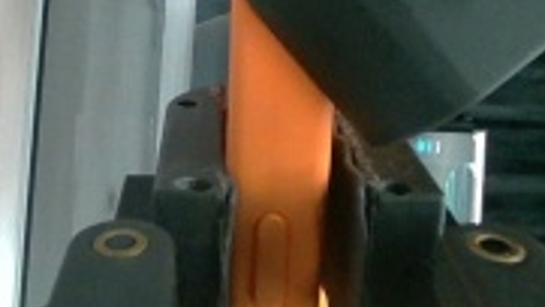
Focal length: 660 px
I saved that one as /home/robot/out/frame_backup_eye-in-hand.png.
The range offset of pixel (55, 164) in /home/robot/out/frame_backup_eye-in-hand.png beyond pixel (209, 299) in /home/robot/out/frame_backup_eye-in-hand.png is 12.2cm.
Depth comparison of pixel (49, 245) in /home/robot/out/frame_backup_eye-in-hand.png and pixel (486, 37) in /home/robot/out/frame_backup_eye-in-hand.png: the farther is pixel (49, 245) in /home/robot/out/frame_backup_eye-in-hand.png.
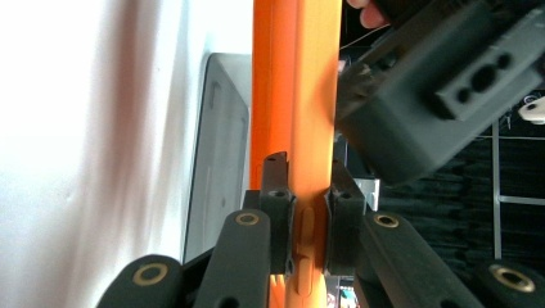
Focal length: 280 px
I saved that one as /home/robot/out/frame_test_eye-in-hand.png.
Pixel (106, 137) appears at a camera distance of 10.1cm.
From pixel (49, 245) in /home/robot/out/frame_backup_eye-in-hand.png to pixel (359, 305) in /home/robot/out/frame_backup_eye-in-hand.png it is 14.2cm.
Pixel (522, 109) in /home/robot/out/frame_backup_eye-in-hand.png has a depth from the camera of 210.2cm.
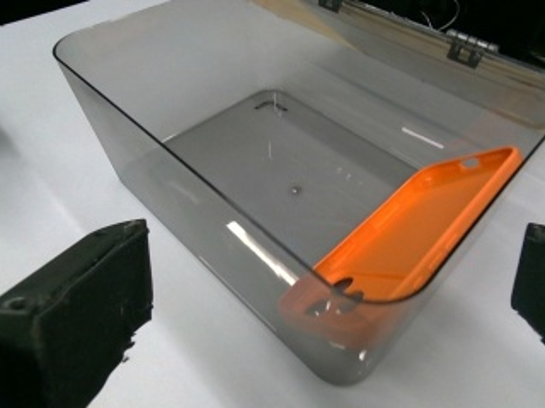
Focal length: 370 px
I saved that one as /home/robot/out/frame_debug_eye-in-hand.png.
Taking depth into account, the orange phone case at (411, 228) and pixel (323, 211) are 6.3cm apart.
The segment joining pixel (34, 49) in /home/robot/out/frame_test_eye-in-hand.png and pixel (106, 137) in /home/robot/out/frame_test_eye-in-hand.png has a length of 3.6cm.
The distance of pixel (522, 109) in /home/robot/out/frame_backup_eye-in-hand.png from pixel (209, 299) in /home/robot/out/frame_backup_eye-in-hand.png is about 217.6cm.
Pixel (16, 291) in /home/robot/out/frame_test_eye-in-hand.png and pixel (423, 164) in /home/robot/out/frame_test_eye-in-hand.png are 10.7cm apart.
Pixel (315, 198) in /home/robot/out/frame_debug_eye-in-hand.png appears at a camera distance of 26.2cm.
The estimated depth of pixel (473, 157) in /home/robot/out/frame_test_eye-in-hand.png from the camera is 201.7cm.
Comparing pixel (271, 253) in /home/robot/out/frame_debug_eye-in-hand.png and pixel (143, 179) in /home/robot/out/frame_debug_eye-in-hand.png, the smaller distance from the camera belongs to pixel (271, 253) in /home/robot/out/frame_debug_eye-in-hand.png.
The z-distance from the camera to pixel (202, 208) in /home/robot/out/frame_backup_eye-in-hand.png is 6.9cm.
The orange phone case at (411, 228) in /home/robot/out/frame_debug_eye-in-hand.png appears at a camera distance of 21.4cm.
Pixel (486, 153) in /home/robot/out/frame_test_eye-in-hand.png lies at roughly 201.0cm from the camera.
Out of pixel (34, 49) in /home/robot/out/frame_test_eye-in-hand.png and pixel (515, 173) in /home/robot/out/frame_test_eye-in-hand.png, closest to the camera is pixel (34, 49) in /home/robot/out/frame_test_eye-in-hand.png.
